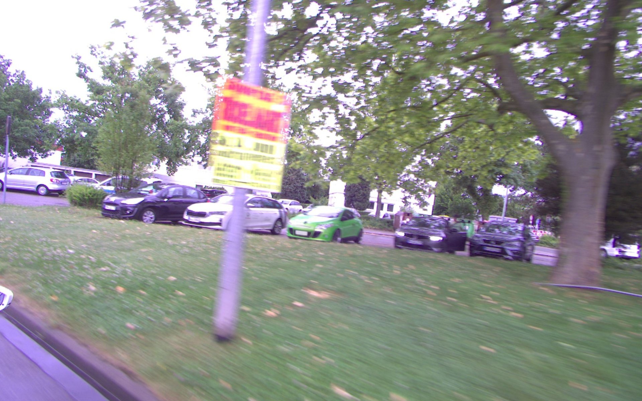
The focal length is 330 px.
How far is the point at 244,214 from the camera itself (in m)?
2.87

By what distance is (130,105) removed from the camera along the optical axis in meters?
13.2

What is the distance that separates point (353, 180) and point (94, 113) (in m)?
22.0

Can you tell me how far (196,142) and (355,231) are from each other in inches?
619

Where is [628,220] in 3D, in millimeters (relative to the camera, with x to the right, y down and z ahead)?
(9835, 330, 10618)

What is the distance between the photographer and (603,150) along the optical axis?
589cm

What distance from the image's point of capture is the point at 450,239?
12241 millimetres

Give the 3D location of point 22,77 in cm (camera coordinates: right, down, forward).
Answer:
(-2322, -982, 2552)

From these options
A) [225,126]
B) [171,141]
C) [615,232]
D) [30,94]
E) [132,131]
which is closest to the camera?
[225,126]

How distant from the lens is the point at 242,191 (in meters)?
2.83

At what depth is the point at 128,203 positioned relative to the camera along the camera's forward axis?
1061 cm

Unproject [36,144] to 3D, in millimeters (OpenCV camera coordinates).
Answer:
(-22415, -4876, 25858)

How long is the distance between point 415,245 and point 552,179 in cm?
675

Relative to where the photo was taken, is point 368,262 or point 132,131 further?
point 132,131

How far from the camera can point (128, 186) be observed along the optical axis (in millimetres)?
13661

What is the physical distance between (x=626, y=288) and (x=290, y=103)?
25.4 feet

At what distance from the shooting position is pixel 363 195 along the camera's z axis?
4351 centimetres

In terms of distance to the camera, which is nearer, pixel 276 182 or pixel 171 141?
pixel 276 182

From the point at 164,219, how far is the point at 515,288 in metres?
10.7

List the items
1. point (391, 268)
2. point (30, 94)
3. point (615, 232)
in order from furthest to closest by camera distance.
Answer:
point (30, 94)
point (615, 232)
point (391, 268)

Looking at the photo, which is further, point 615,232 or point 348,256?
point 615,232

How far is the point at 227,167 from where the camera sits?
2739 mm

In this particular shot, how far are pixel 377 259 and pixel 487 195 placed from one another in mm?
25592
